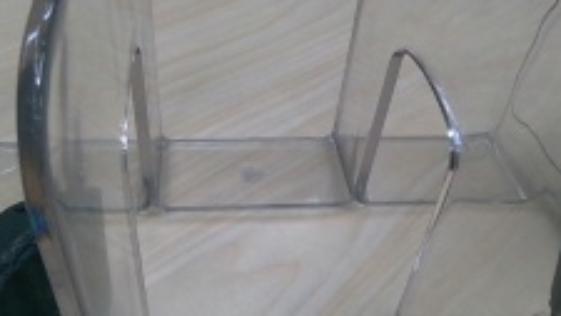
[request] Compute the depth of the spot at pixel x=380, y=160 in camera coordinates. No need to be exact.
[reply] 0.24 m
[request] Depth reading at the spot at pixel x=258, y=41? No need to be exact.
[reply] 0.31 m
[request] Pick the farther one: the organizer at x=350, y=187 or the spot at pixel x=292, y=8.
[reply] the spot at pixel x=292, y=8
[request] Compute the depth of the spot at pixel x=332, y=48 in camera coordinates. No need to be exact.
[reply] 0.31 m
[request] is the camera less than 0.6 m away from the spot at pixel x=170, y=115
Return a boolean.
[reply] true
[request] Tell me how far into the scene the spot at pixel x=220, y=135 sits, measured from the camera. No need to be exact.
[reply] 0.25 m
